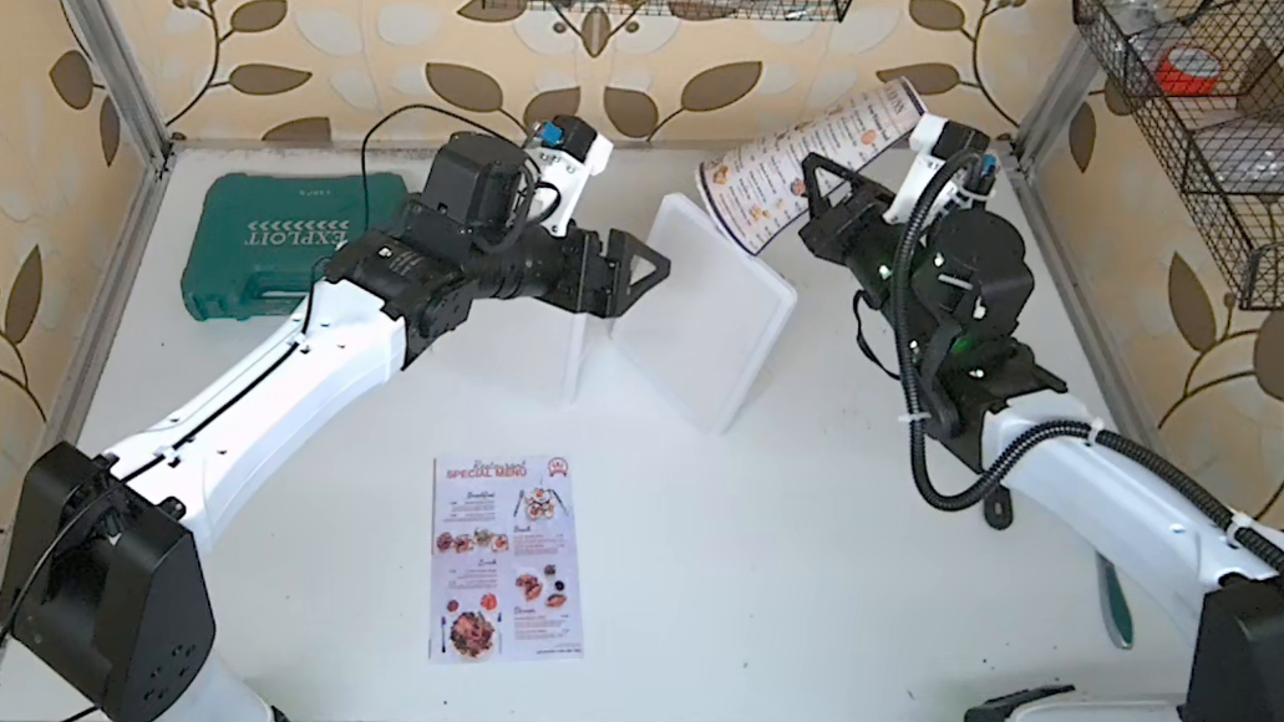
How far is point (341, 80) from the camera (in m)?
1.19
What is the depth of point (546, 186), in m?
0.70
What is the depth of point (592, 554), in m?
0.88
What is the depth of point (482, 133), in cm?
64.7
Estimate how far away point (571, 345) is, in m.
0.91
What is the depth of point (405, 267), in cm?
58.9
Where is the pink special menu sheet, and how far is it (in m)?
(503, 560), 0.883 m
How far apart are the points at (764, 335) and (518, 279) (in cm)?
28.9
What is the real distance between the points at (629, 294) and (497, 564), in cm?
33.6
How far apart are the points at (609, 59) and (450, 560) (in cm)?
62.8
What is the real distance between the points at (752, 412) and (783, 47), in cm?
46.0
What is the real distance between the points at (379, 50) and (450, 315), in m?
0.62
